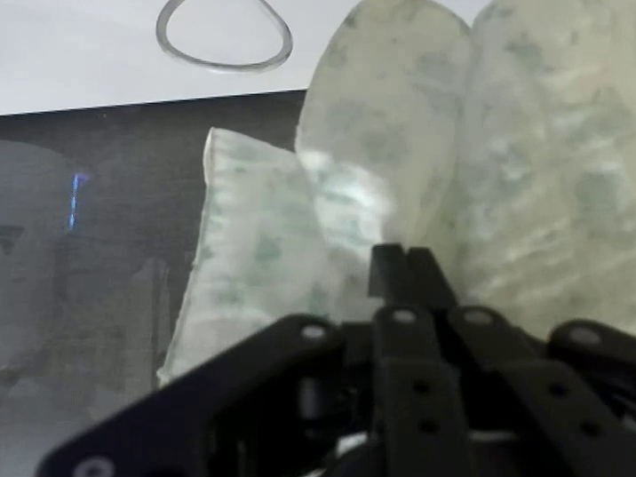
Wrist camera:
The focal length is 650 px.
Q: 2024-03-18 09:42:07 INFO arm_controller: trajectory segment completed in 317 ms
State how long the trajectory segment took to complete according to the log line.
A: 317 ms
Q: How far is point x=251, y=197 from where the picture was taken, in m?
A: around 0.218m
Q: the depth at point x=469, y=202, in m?
A: around 0.183m
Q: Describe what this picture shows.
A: A black robotic gripper reaches towards a pale, fabric-like item with faint green patches, lying on a dark surface beside a white area with a thin grey loop on it.
Q: Checking: how far is the spot seen at x=613, y=159 from my camera right now, in m?
A: around 0.183m
Q: Tell me the distance from the viewpoint to point x=601, y=231. Answer in m.
A: around 0.182m
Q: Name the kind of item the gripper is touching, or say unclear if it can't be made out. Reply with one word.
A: Fabric
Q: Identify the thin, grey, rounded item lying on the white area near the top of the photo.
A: It is a thin grey loop that looks like a rubber band or ring.
